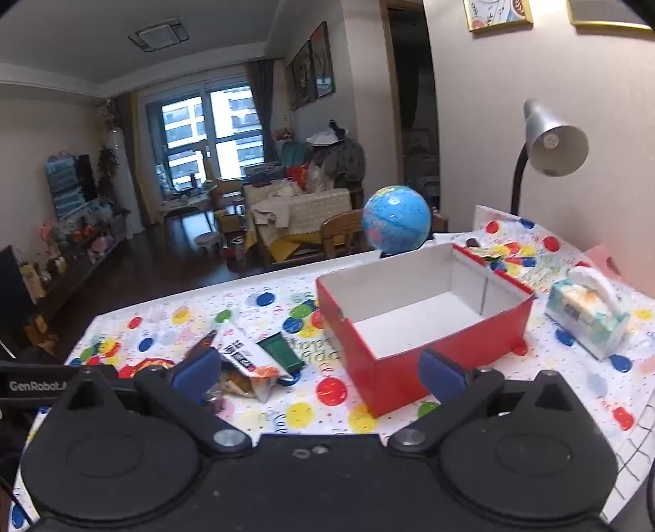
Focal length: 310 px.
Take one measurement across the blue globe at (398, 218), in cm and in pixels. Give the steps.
Physical span ≈ 13.8 cm
Edges: (362, 227), (430, 211)
Apparent span = √((430 - 362)² + (227 - 211)²) = 70 px
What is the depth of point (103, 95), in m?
3.136
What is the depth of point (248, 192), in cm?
274.9
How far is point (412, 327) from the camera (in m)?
0.520
